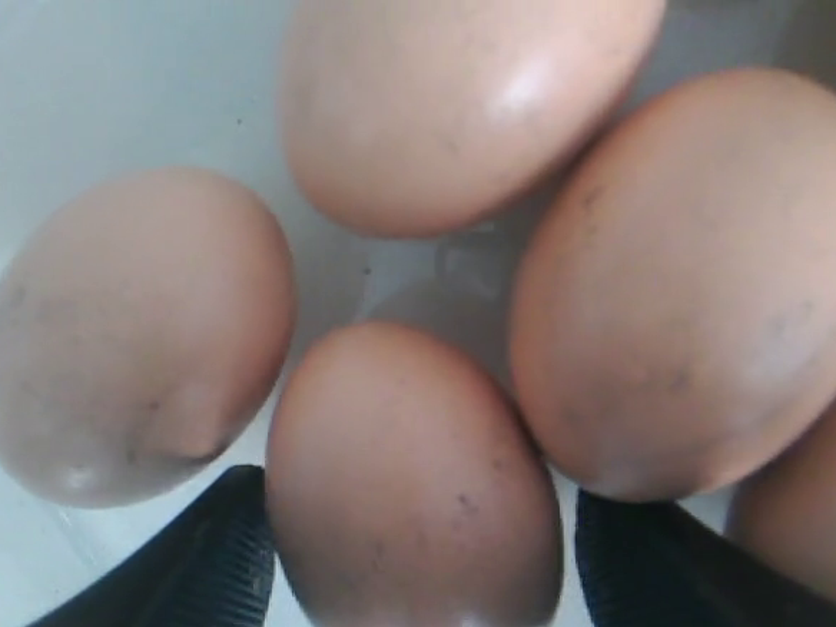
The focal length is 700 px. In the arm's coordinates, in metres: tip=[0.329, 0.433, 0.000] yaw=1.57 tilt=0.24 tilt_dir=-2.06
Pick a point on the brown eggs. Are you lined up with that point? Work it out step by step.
Brown eggs: pixel (417, 516)
Spot straight below the gripper: (423, 514)
Offset right in the image ≈ 0.004 m
Offset up in the image ≈ 0.017 m
Image right, in the arm's axes = (cos(yaw), sin(yaw)) = (cos(1.57), sin(1.57)) = (0.001, 1.000)
Image up, in the arm's axes = (-sin(yaw), cos(yaw)) = (-1.000, 0.001)
Move = offset right × image right + offset up × image up = 0.004 × (0.001, 1.000) + 0.017 × (-1.000, 0.001) = (-0.017, 0.004) m
Target = tip + move = (0.329, 0.433) + (-0.017, 0.004) = (0.312, 0.437) m
Length of the move = √((-0.017)² + 0.004²) = 0.017 m
Lined up (within 0.02 m)? 0.017 < 0.02, so yes
